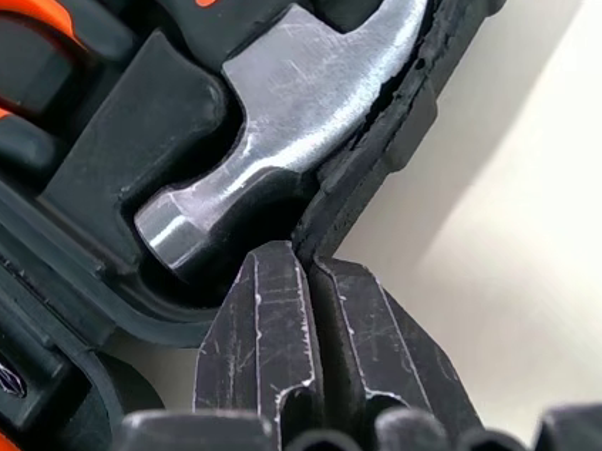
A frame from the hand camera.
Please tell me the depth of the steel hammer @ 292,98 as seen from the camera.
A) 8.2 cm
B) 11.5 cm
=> B
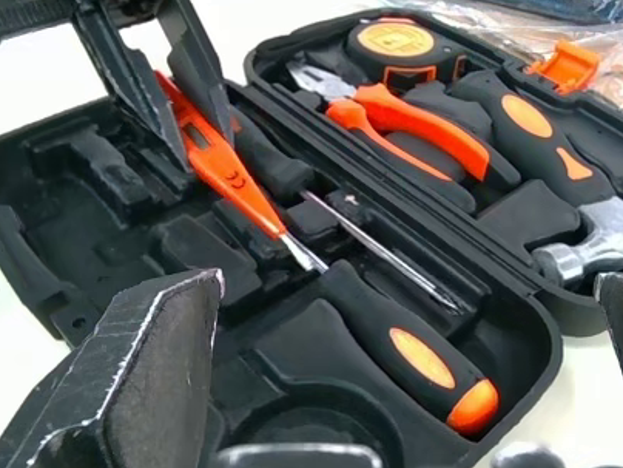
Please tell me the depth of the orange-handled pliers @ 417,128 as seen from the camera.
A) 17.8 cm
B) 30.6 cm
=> B
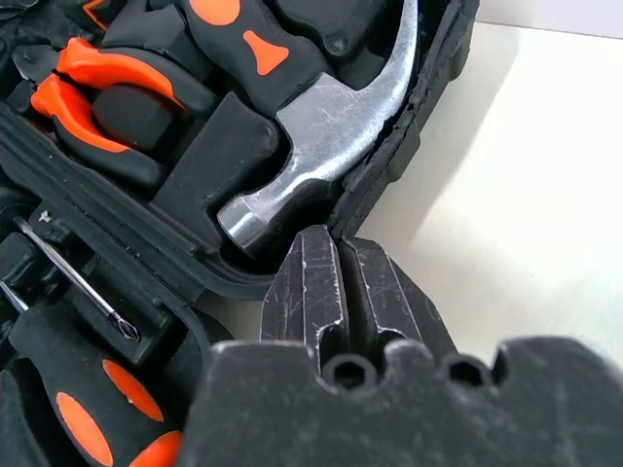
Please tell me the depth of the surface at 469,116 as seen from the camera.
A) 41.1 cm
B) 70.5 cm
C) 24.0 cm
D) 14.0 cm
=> D
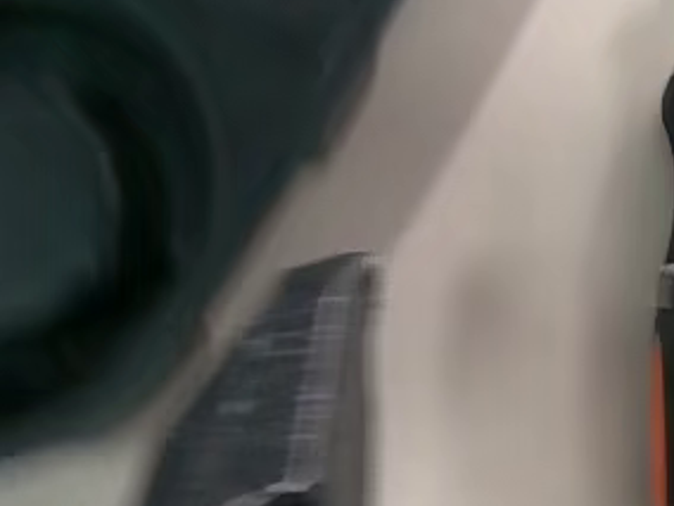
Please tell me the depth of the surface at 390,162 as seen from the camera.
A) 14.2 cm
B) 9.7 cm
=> A
